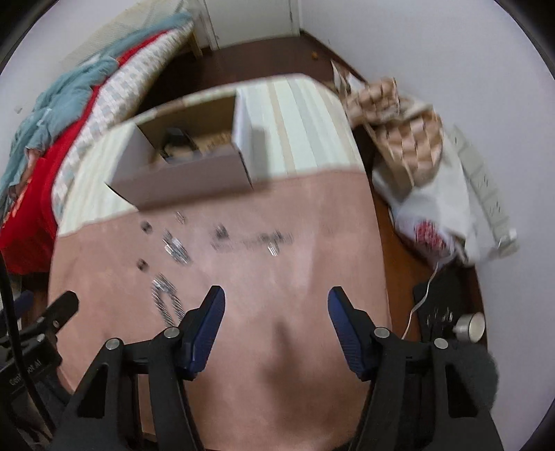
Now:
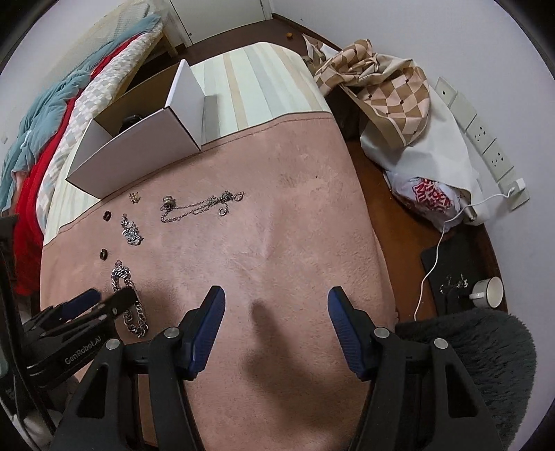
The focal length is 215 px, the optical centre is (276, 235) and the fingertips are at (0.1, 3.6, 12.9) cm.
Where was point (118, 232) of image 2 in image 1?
[161, 247]
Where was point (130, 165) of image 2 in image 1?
[181, 187]
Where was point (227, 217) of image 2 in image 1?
[276, 255]
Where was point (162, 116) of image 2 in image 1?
[231, 158]
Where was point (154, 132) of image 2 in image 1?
[217, 168]
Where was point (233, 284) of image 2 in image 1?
[274, 311]
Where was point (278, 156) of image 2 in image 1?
[322, 206]
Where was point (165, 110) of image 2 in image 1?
[236, 155]
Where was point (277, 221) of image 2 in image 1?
[316, 263]
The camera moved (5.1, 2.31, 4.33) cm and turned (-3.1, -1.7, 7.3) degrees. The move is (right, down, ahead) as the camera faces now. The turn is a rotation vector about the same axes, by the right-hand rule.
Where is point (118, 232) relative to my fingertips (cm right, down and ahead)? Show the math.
Same point in image 1: (161, 247)
Lens distortion: too large to triangulate
Depth by eye ≈ 20.2 cm
Right of the camera ≈ -18.5 cm
Down from the camera ≈ -0.3 cm
Offset = (right, down, depth) − fingertips = (-18.5, -0.3, 20.2) − (0.1, 3.6, 12.9) = (-18.6, -3.9, 7.3) cm
Between the fingers? no
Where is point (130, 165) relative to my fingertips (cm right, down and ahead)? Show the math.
Same point in image 1: (181, 187)
Lens distortion: too large to triangulate
Depth by eye ≈ 19.5 cm
Right of the camera ≈ -16.7 cm
Down from the camera ≈ -8.0 cm
Offset = (right, down, depth) − fingertips = (-16.7, -8.0, 19.5) − (0.1, 3.6, 12.9) = (-16.8, -11.6, 6.6) cm
Between the fingers? no
